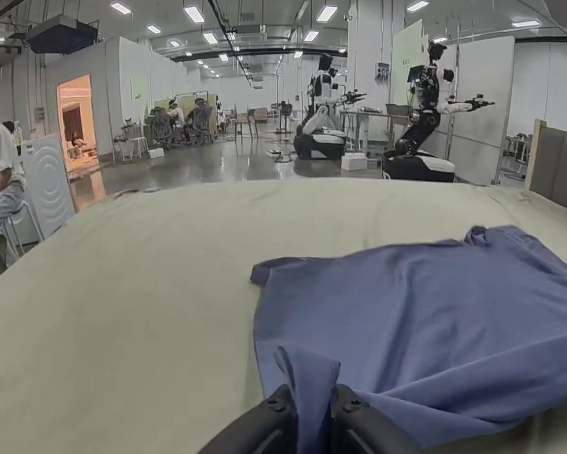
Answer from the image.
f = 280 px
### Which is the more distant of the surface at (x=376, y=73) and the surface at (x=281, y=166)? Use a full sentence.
Of the surface at (x=376, y=73) and the surface at (x=281, y=166), the one sitting further away is the surface at (x=376, y=73).

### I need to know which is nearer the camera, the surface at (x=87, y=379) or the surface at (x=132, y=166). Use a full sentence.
Measured from the camera, the closer of the surface at (x=87, y=379) and the surface at (x=132, y=166) is the surface at (x=87, y=379).

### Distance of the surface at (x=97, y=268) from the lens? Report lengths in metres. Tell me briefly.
The depth of the surface at (x=97, y=268) is 0.47 m.

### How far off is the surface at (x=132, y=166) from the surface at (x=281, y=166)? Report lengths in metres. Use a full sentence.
The straight-line distance between the surface at (x=281, y=166) and the surface at (x=132, y=166) is 3.15 m.

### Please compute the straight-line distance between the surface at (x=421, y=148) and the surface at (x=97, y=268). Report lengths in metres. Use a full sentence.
A straight line from the surface at (x=421, y=148) to the surface at (x=97, y=268) would be 4.34 m long.

